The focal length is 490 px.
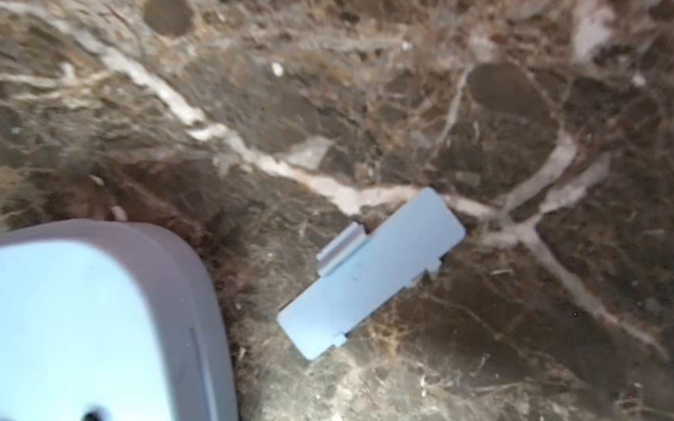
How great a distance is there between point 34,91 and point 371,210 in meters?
0.118

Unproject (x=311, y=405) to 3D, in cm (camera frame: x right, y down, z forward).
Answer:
(-0.9, 5.7, 14.8)

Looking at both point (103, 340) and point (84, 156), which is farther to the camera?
point (84, 156)

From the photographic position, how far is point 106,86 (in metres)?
0.153

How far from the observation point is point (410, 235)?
14.1cm

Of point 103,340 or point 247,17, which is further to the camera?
point 247,17

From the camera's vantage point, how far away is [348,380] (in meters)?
0.146

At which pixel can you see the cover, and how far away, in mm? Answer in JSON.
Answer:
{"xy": [370, 270], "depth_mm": 142}

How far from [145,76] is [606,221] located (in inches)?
5.34

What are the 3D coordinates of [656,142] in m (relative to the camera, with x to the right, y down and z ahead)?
(0.077, -0.015, 0.133)

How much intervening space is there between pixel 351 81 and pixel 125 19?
0.073 metres

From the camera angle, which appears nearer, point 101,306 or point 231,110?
point 101,306

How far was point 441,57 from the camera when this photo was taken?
13.9 cm

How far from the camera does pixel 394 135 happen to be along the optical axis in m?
0.142

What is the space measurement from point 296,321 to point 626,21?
111 millimetres

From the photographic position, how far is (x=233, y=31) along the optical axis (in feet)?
0.481

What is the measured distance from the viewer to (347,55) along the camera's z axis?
0.143 m

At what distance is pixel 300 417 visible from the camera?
14.9cm
